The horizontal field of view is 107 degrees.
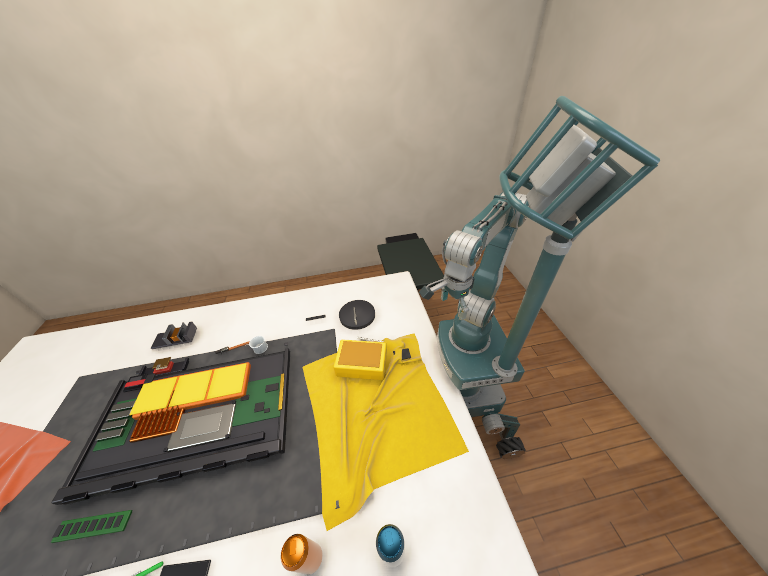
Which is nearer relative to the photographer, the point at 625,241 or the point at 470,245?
the point at 470,245

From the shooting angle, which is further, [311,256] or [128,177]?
[311,256]

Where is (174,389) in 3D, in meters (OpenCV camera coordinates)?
(-0.820, 0.397, 1.105)

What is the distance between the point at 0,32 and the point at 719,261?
3563 millimetres

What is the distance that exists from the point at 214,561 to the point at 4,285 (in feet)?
10.231

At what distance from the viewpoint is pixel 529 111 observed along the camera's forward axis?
2099 millimetres

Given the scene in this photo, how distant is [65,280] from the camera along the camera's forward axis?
93.08 inches

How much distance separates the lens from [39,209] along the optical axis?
1987 mm

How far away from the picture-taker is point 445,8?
171.0 cm

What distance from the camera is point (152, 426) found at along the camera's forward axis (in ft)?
3.301

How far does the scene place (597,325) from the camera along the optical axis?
183.2 cm

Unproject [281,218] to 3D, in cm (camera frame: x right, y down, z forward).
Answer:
(-86.4, -58.6, 237.8)

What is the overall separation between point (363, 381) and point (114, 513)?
0.844 metres

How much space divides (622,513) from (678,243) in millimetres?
1317

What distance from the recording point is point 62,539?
81.5 centimetres

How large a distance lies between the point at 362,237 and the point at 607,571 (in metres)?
2.519

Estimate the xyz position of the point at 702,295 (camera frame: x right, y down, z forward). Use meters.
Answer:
(1.413, 0.033, 1.252)

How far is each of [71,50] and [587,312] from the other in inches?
133.80

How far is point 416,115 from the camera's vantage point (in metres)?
2.064

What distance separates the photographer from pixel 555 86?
1831 millimetres

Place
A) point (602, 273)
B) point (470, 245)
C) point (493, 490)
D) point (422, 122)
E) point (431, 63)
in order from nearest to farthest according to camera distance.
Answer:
point (470, 245) < point (493, 490) < point (602, 273) < point (431, 63) < point (422, 122)

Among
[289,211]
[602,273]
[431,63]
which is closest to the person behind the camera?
[602,273]
